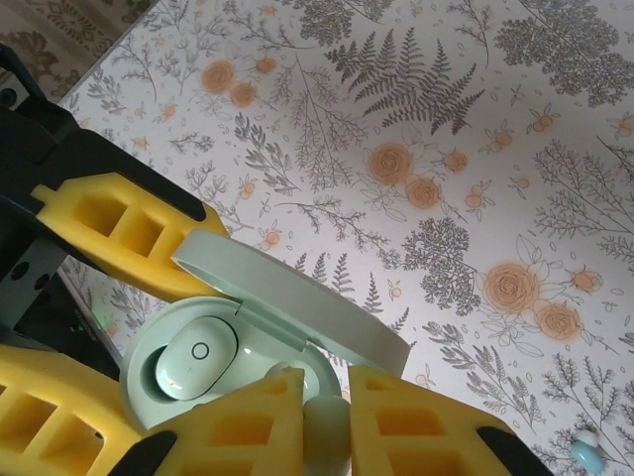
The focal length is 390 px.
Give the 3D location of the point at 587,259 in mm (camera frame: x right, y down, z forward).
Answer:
(212, 17, 302)

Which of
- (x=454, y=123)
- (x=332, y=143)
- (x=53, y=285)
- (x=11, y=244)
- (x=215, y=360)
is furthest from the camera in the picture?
(x=53, y=285)

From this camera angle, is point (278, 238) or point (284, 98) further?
point (284, 98)

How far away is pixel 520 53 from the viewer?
34.5 cm

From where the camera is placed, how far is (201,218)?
10.9 cm

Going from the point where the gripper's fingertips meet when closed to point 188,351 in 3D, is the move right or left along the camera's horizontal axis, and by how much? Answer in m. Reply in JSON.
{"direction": "left", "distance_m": 0.033}

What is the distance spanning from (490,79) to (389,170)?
12.2cm

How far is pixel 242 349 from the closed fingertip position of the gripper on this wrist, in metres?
0.023

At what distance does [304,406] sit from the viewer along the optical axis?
0.273ft

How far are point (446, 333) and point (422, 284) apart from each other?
4.4cm

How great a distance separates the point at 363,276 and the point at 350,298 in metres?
0.023

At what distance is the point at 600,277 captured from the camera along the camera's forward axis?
0.298m

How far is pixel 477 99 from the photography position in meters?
0.347

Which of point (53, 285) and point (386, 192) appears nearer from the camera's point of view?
point (386, 192)

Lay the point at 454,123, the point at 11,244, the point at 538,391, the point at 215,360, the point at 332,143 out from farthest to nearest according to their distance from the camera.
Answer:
the point at 332,143
the point at 454,123
the point at 538,391
the point at 11,244
the point at 215,360

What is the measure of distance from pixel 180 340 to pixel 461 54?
0.369m

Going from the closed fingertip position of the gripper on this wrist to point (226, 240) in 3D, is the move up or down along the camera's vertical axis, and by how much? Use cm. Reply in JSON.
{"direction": "up", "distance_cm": 3.5}

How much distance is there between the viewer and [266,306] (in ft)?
0.294

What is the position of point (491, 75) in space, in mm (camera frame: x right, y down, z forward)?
(156, -146, 348)

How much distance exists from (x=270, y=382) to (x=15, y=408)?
0.057 metres

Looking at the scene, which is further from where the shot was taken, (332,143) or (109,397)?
(332,143)

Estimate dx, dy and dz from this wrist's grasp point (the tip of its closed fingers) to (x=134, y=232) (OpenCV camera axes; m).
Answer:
(-0.051, -0.037, 0.009)

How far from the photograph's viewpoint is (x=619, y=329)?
288mm

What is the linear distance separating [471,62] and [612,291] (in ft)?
0.748

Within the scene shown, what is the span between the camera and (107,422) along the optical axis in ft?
0.295

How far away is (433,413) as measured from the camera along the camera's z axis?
2.72 inches

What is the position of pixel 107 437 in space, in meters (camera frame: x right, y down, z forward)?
(-0.050, 0.047, 0.089)
